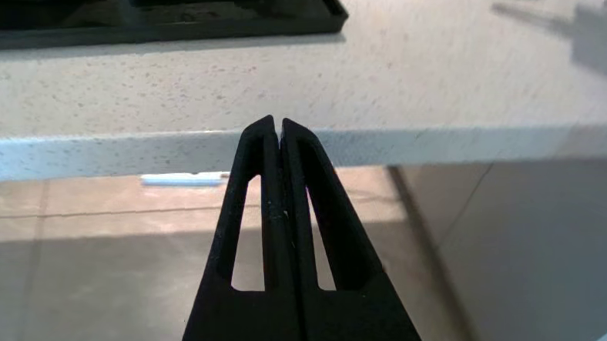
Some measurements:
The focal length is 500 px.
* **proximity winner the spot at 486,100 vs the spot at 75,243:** the spot at 486,100
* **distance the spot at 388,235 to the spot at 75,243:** 83 centimetres
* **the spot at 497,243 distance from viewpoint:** 109 centimetres
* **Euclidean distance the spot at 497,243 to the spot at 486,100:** 74 centimetres
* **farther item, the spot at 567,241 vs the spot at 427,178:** the spot at 427,178
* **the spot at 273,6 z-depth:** 47 centimetres
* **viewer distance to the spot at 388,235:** 140 centimetres
